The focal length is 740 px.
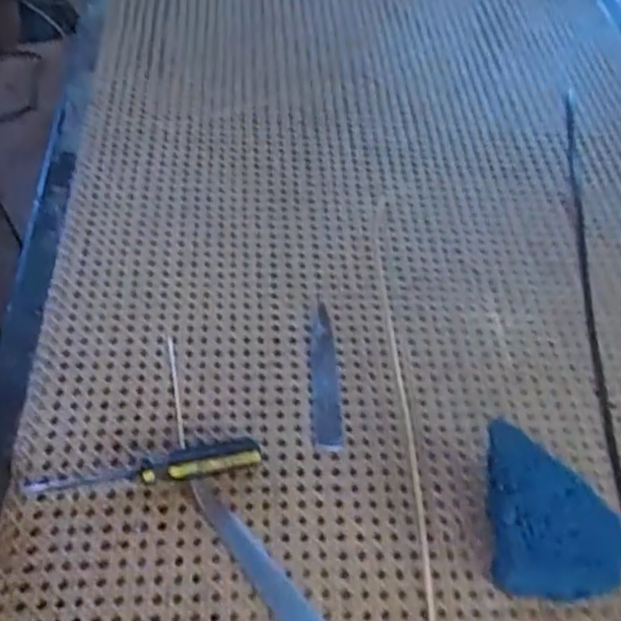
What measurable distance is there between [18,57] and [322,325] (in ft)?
3.868

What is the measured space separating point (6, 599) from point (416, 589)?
0.891 feet

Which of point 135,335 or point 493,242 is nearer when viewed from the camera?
point 135,335

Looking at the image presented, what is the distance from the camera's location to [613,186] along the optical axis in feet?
2.721

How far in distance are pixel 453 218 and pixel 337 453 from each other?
30.0 cm

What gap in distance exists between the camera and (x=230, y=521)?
0.527 m

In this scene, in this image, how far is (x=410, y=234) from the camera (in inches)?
28.76

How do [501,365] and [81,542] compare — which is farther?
[501,365]

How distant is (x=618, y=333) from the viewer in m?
0.677

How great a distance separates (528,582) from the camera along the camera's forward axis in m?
0.492

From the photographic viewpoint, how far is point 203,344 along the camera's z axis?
63.2 centimetres

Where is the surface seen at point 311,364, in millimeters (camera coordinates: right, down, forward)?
(1, 45, 621)

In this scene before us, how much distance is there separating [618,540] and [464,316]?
241 mm

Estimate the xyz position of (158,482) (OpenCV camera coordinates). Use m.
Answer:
(-0.110, 0.124, 0.533)

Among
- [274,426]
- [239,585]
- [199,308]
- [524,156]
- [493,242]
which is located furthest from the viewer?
[524,156]

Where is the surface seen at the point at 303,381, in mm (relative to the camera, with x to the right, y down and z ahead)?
(-6, 58, 608)

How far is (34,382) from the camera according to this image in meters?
0.585

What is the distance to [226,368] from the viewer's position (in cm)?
61.9

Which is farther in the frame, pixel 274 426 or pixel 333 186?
pixel 333 186

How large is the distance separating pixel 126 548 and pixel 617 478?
0.374 meters

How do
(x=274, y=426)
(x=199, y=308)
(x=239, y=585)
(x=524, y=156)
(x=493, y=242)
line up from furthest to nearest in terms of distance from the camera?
(x=524, y=156) → (x=493, y=242) → (x=199, y=308) → (x=274, y=426) → (x=239, y=585)

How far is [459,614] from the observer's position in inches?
19.77

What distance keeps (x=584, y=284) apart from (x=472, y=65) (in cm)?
38.6
